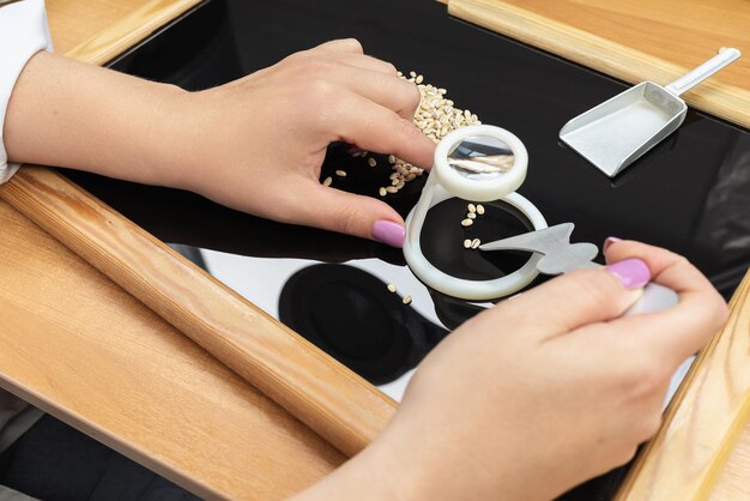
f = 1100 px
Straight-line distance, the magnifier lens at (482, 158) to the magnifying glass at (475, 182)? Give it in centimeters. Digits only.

1.9

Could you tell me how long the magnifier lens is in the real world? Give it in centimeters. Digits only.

3.0

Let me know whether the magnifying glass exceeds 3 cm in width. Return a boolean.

true

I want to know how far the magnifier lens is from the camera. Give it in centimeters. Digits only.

50.2

